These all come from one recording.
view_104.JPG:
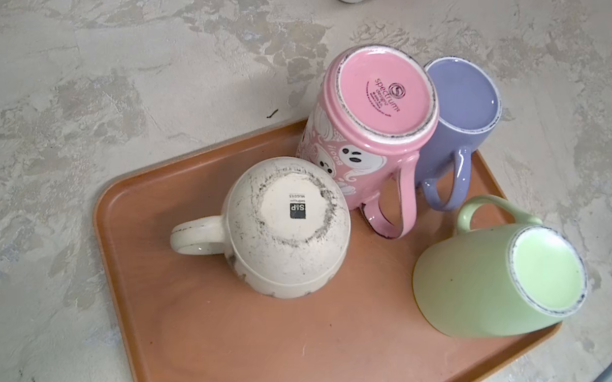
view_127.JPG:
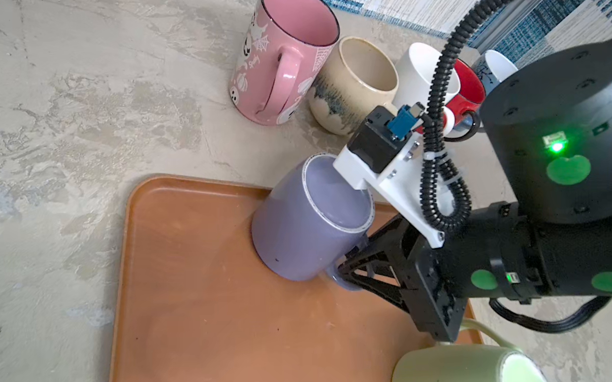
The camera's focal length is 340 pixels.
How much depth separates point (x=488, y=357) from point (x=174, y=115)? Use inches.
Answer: 3.6
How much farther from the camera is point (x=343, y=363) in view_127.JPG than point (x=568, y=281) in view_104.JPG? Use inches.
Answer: 3.0
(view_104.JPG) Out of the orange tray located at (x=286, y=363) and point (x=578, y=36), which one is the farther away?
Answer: point (x=578, y=36)
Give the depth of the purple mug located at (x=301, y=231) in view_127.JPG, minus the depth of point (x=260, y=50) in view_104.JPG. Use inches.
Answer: -4.3
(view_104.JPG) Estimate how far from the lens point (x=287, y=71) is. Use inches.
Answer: 15.2
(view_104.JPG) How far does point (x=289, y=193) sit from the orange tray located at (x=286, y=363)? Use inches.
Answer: 5.5
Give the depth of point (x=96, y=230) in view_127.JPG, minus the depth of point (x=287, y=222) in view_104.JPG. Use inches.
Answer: 1.7
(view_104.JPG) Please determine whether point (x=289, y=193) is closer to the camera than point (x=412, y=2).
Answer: yes
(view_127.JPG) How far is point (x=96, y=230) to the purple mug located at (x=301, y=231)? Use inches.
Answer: 6.7
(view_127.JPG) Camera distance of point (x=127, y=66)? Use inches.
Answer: 14.3
